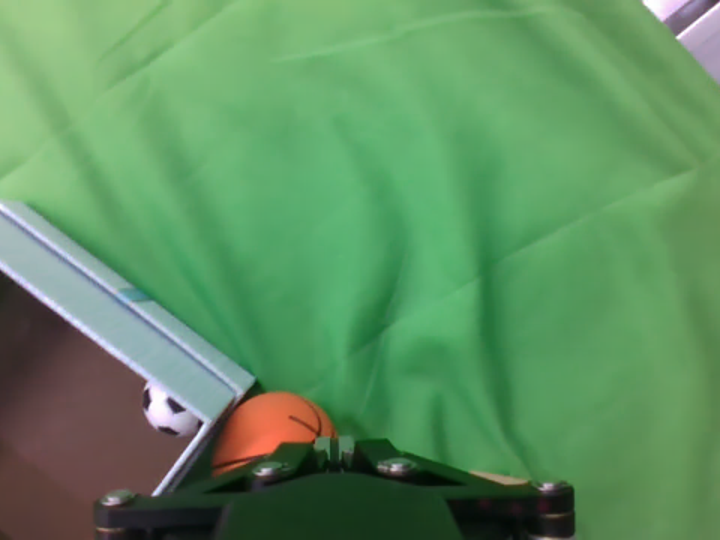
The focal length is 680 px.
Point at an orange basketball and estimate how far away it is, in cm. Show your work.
Position in the image: (276, 419)
Endpoints: (216, 442), (320, 408)
Size in the image = √((320 − 216)² + (442 − 408)²) = 109 px
True size ≈ 4.9 cm
Depth = focal length × true size ÷ size in the image = 680 × 4.9 ÷ 109 = 30.6 cm
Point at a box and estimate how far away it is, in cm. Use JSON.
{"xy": [17, 344], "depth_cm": 35.1}
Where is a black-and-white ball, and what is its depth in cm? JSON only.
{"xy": [170, 419], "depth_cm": 31.1}
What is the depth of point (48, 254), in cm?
31.0
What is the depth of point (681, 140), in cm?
31.6
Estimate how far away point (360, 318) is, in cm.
33.6
